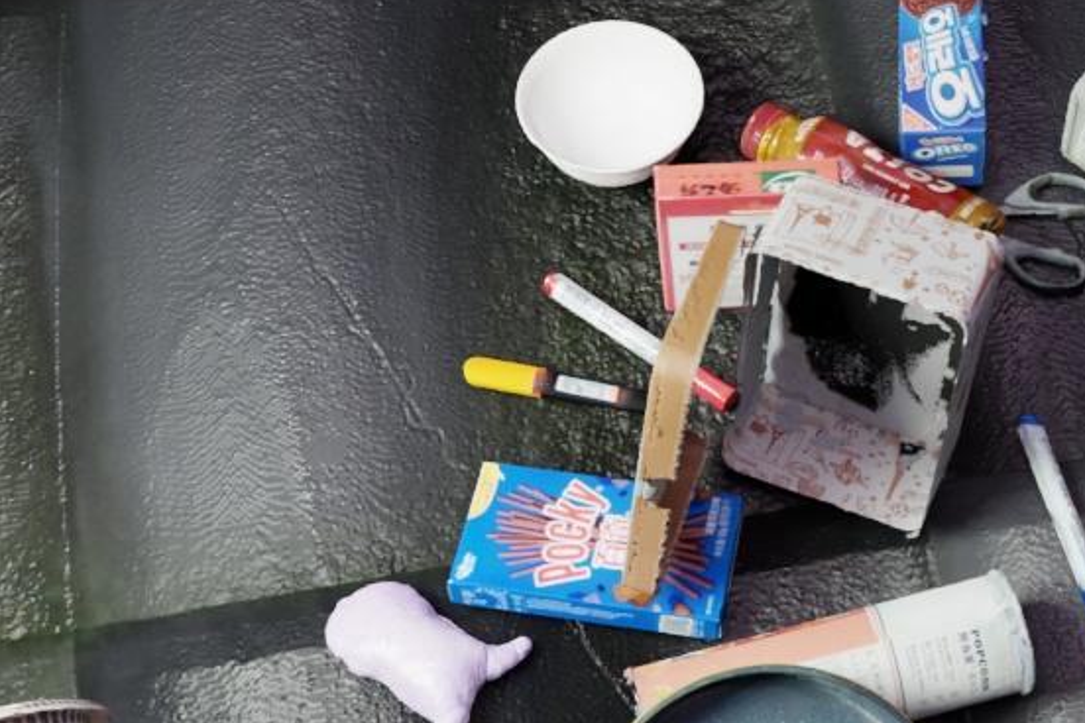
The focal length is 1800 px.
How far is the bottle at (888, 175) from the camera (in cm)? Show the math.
Edge pixels: (742, 132), (1002, 210)
Physical size across the line of sight ≈ 17.2 cm
Apparent size = √((1002 − 742)² + (210 − 132)²) = 271 px
Depth = focal length × physical size ÷ apparent size = 1800 × 17.2 ÷ 271 = 114.2 cm
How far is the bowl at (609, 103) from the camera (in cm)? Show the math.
Edge pixels: (514, 103), (704, 103)
Physical size across the line of sight ≈ 12.3 cm
Apparent size = 704 − 514 = 190 px
Depth = focal length × physical size ÷ apparent size = 1800 × 12.3 ÷ 190 = 116.5 cm
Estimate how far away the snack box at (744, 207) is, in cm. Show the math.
Edge pixels: (652, 181), (841, 181)
Physical size across the line of sight ≈ 11.5 cm
Apparent size = 841 − 652 = 189 px
Depth = focal length × physical size ÷ apparent size = 1800 × 11.5 ÷ 189 = 109.5 cm
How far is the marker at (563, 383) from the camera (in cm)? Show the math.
Edge pixels: (462, 369), (642, 398)
Physical size across the line of sight ≈ 11.2 cm
Apparent size = √((642 − 462)² + (398 − 369)²) = 182 px
Depth = focal length × physical size ÷ apparent size = 1800 × 11.2 ÷ 182 = 110.8 cm
